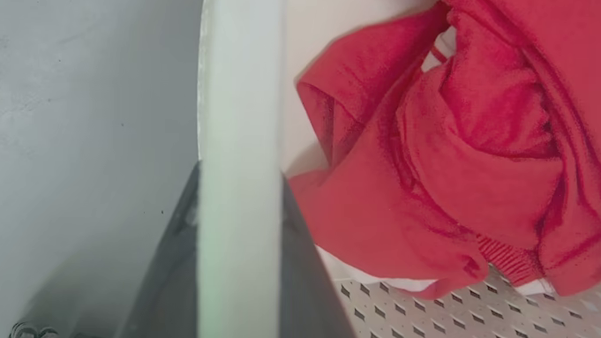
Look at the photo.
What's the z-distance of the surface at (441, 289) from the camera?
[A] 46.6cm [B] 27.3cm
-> [B]
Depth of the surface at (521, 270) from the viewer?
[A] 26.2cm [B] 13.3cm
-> [A]
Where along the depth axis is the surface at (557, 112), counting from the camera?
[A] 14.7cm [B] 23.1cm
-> [B]
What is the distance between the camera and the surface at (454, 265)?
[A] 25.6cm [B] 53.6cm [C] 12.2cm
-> [A]
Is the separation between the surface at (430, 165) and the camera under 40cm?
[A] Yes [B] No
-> [A]
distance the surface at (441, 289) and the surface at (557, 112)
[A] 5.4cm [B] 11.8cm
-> [B]
